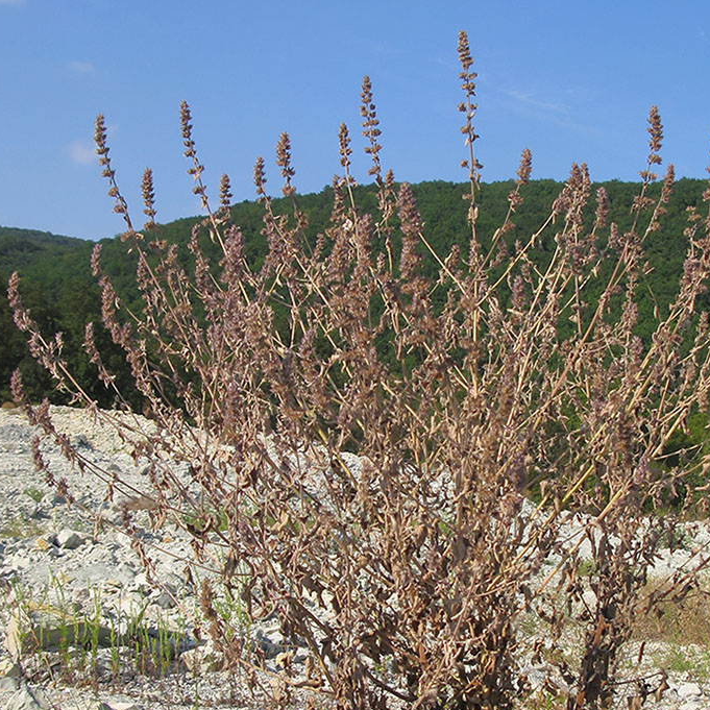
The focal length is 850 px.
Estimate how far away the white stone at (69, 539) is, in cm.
663.3
